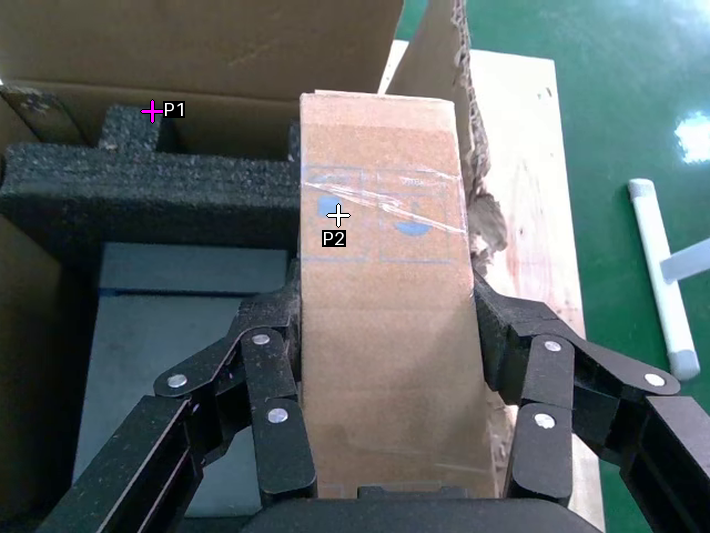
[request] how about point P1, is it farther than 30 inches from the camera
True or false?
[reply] False
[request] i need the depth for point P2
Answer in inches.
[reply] 5.9 inches
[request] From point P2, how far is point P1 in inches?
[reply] 10.6 inches
